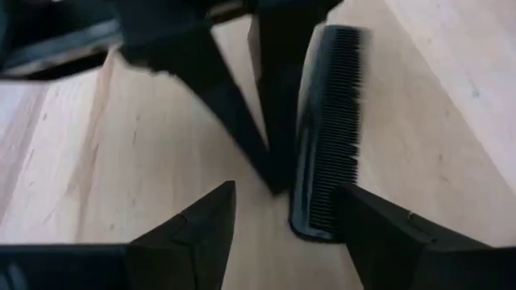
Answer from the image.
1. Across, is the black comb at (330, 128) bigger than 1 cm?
Yes.
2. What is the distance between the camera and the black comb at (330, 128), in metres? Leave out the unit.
0.119
